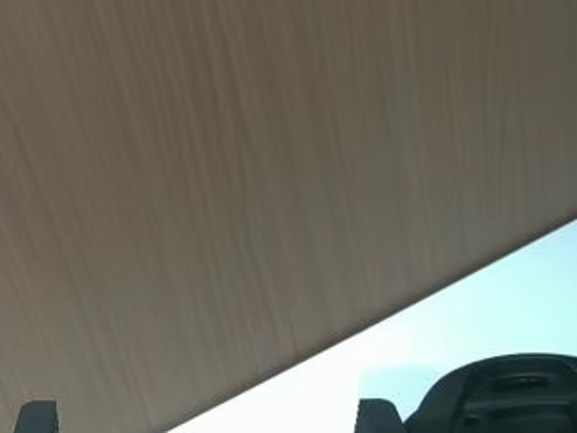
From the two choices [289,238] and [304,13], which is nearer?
[304,13]

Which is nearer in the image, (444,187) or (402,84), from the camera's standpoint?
(402,84)

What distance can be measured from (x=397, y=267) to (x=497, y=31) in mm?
162

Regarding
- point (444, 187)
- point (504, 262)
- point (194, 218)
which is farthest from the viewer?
point (504, 262)

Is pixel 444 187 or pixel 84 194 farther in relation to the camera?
pixel 444 187

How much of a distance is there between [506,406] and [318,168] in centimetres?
23.3

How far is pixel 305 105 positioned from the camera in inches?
16.70

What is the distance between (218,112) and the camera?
1.291ft

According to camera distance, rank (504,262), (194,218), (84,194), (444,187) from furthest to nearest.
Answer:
(504,262), (444,187), (194,218), (84,194)

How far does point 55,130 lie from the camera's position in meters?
0.346

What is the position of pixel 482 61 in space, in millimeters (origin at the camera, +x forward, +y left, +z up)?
(489, -122, 98)

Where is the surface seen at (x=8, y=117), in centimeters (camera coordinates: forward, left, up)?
(33.3, 13.3, 4.8)

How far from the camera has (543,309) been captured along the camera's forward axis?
46.9 cm

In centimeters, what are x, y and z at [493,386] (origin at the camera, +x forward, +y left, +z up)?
(23.8, -6.5, -5.5)

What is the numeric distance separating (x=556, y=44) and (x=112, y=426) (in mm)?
384

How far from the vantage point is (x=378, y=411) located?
0.171 metres

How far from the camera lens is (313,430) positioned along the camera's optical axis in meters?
0.400

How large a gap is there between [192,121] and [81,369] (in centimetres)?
14.9

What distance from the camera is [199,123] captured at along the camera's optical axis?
39.0cm

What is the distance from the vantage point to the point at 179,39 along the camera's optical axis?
372mm

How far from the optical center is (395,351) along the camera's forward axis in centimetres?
45.5

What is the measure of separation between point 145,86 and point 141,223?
7.2cm

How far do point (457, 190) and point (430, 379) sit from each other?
14.1 cm
